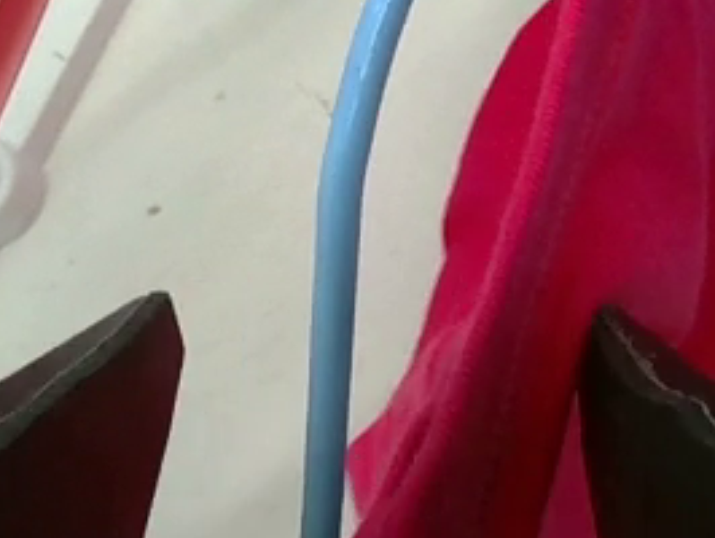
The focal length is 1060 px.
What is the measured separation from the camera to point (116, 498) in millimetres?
126

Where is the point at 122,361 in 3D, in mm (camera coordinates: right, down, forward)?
(-28, 11, 127)

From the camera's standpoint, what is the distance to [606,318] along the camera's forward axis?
134mm

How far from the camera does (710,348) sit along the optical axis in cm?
38.9

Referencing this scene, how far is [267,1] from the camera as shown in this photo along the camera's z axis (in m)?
0.601

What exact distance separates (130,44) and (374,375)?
27.2 centimetres

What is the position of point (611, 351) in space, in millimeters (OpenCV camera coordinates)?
(31, 10, 127)

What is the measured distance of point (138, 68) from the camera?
2.051 ft

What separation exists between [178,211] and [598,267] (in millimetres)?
459

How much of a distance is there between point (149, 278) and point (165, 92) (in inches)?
4.46

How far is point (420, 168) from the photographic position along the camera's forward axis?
20.56 inches

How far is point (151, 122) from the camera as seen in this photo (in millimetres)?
606

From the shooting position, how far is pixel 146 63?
2.046 feet

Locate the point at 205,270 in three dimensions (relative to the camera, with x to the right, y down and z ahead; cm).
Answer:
(-7.8, 0.0, 55.6)

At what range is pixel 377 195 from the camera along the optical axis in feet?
1.730
